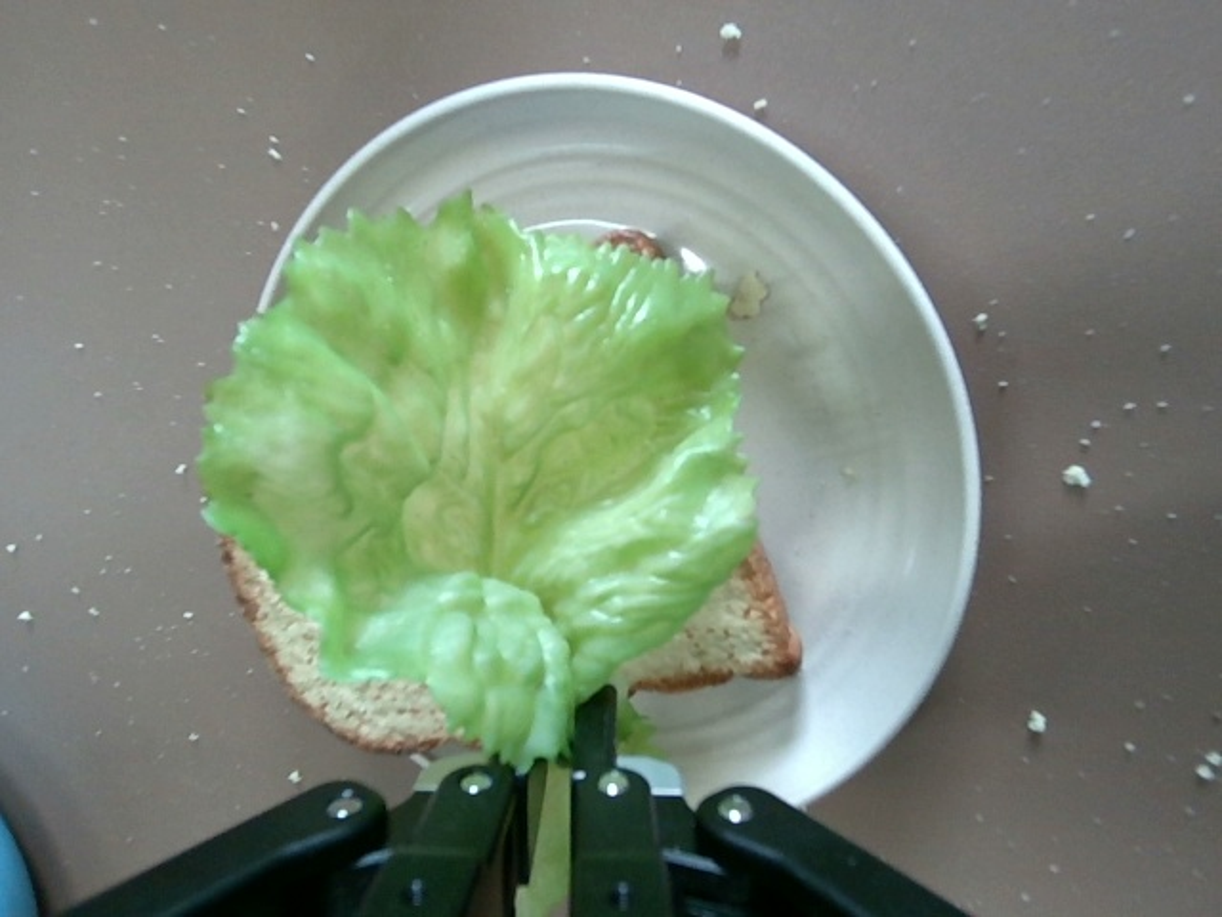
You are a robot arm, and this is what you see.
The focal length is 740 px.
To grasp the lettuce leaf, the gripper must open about 4.1 inches.
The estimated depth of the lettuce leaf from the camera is 5.6 inches.
